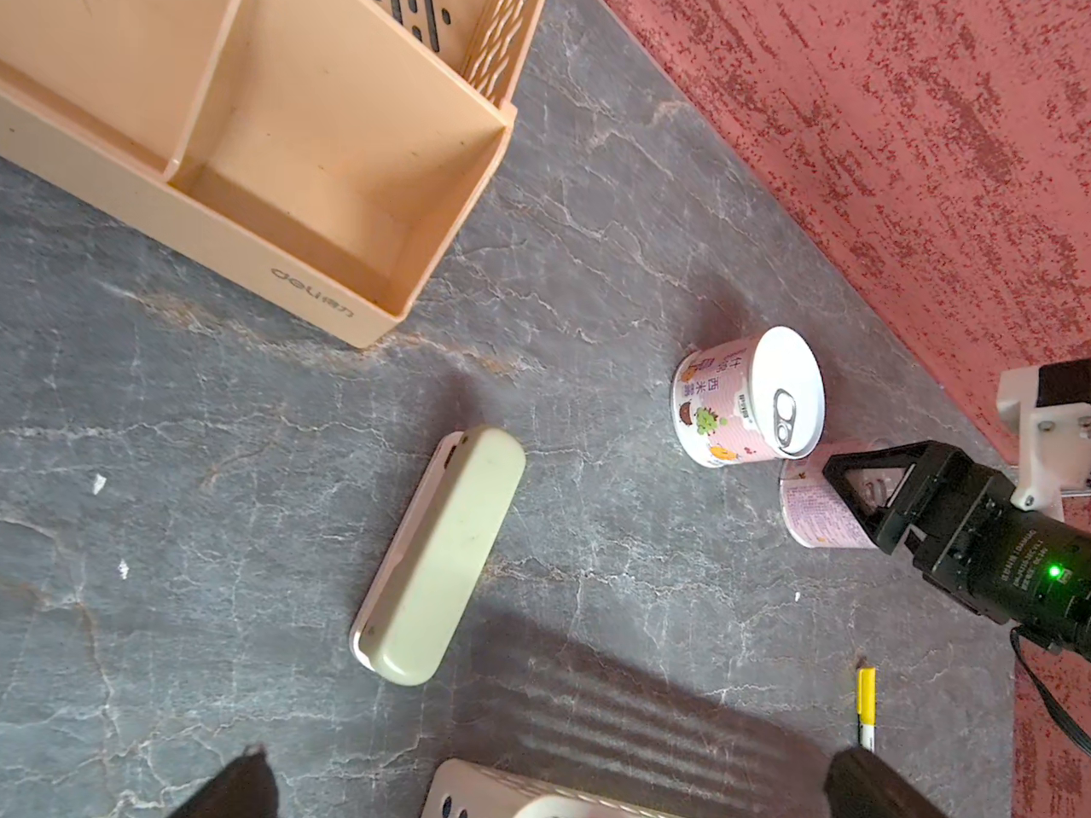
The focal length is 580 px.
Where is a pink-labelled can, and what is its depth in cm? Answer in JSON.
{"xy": [747, 388], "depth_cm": 32.8}
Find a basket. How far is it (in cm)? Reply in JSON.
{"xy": [485, 808], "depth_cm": 21.1}
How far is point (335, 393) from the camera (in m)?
0.250
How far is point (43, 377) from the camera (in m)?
0.194
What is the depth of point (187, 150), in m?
0.182
